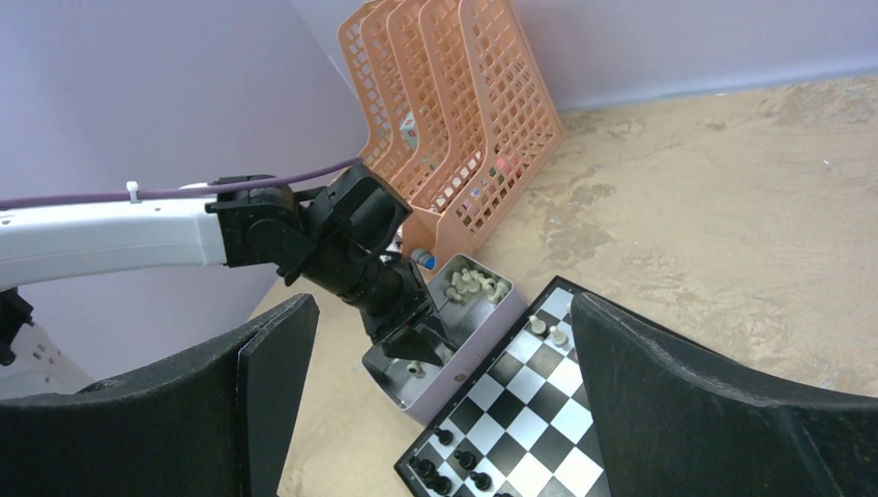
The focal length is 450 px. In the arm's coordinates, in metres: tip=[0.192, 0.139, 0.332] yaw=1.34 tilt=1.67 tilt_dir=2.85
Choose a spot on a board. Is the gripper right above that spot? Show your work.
Board: at (517, 414)
Where the gripper would land: below the picture
Error right in the picture ≈ -0.090 m
Error up in the picture ≈ 0.112 m
Picture right, in the arm's axes = (cos(yaw), sin(yaw)) = (cos(1.34), sin(1.34)) = (0.229, 0.973)
Picture up, in the arm's axes = (-sin(yaw), cos(yaw)) = (-0.973, 0.229)
Move = error right · picture right + error up · picture up = -0.090 · (0.229, 0.973) + 0.112 · (-0.973, 0.229) = (-0.130, -0.062) m
New position = tip + move = (0.192, 0.139) + (-0.130, -0.062) = (0.062, 0.077) m
Length of the move = √((-0.130)² + (-0.062)²) = 0.144 m
Lined up (within 0.02 m)? 0.144 ≥ 0.02, so no
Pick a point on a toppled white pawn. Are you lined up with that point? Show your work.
Toppled white pawn: at (559, 337)
Where the gripper would land: below the picture
Error right in the picture ≈ -0.032 m
Error up in the picture ≈ 0.183 m
Picture right, in the arm's axes = (cos(yaw), sin(yaw)) = (cos(1.34), sin(1.34)) = (0.229, 0.973)
Picture up, in the arm's axes = (-sin(yaw), cos(yaw)) = (-0.973, 0.229)
Move = error right · picture right + error up · picture up = -0.032 · (0.229, 0.973) + 0.183 · (-0.973, 0.229) = (-0.185, 0.011) m
New position = tip + move = (0.192, 0.139) + (-0.185, 0.011) = (0.007, 0.150) m
Length of the move = √((-0.185)² + 0.011²) = 0.185 m
Lined up (within 0.02 m)? 0.185 ≥ 0.02, so no
